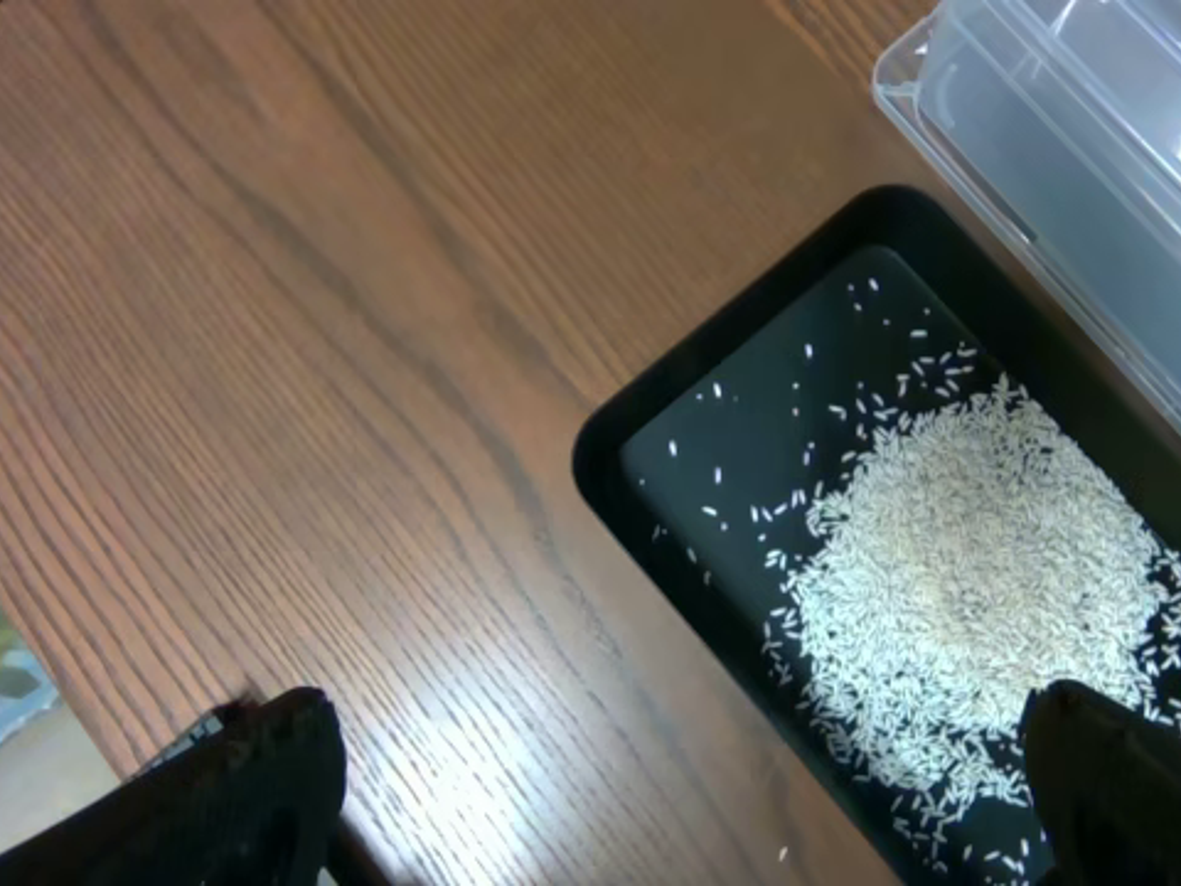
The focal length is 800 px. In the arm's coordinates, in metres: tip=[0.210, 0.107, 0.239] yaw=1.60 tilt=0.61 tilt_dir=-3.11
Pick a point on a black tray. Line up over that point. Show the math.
Black tray: at (810, 335)
Spot straight below the gripper: (674, 614)
Gap right in the image ≈ 0.059 m
Gap up in the image ≈ 0.122 m
Image right, in the arm's axes = (cos(yaw), sin(yaw)) = (cos(1.60), sin(1.60)) = (-0.029, 1.000)
Image up, in the arm's axes = (-sin(yaw), cos(yaw)) = (-1.000, -0.029)
Move = gap right × image right + gap up × image up = 0.059 × (-0.029, 1.000) + 0.122 × (-1.000, -0.029) = (-0.124, 0.055) m
Goal = tip + move = (0.210, 0.107) + (-0.124, 0.055) = (0.086, 0.162) m
Distance to move = √((-0.124)² + 0.055²) = 0.136 m
Already lined up (within 0.02 m)? 0.136 ≥ 0.02, so no
